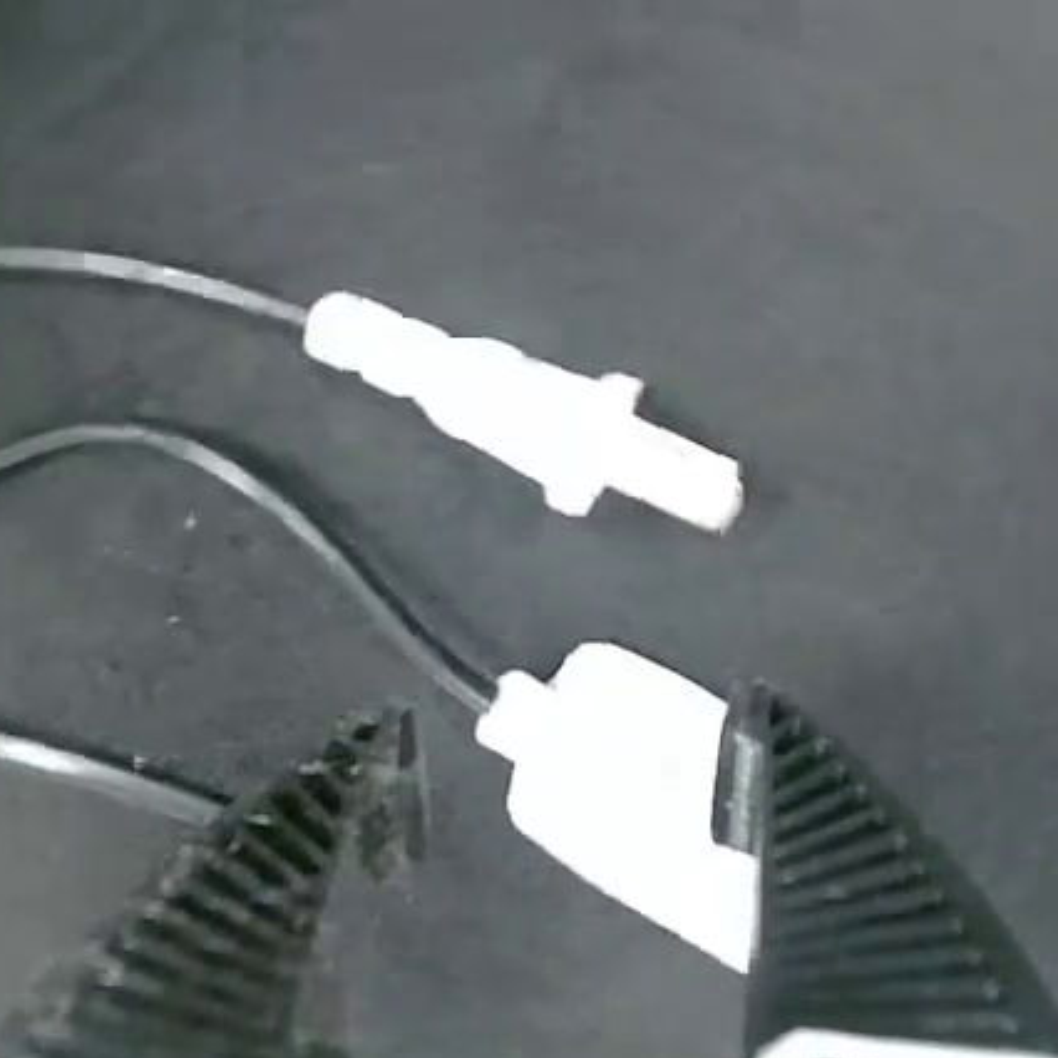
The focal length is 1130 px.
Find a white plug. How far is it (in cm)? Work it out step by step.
Position in the image: (567, 428)
Opposite edges: (320, 362), (741, 488)
Apparent span = sqrt((741 - 320)**2 + (488 - 362)**2) = 439 px
Actual span ~ 5.8 cm
Depth = focal length * actual span / apparent span = 1130 * 5.8 / 439 = 14.9 cm
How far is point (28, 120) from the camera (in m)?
0.135
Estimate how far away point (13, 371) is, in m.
0.151
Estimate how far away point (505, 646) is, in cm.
16.7
